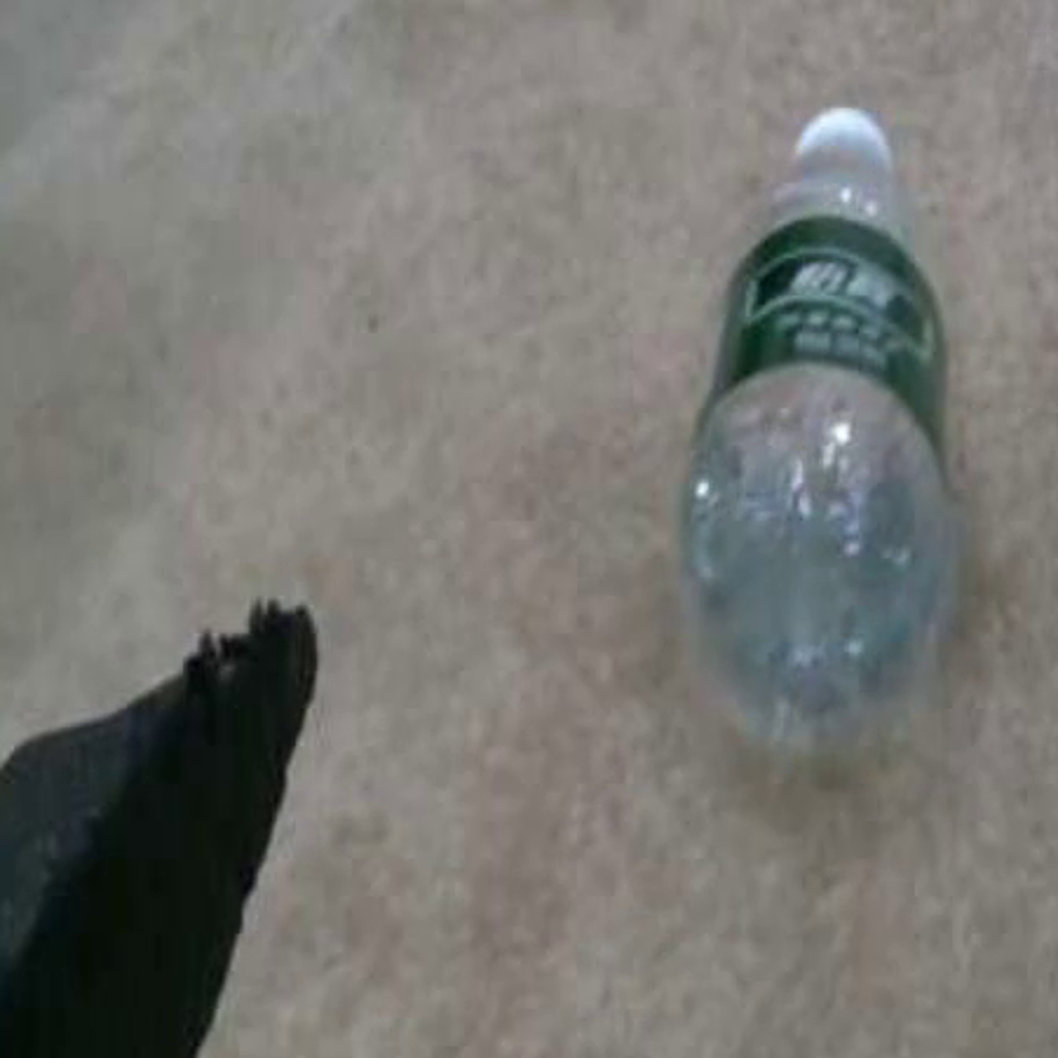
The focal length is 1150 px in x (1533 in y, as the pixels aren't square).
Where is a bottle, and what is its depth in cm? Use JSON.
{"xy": [822, 468], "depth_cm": 21.4}
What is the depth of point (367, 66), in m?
0.528
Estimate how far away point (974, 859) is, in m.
0.242
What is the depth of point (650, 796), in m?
0.270
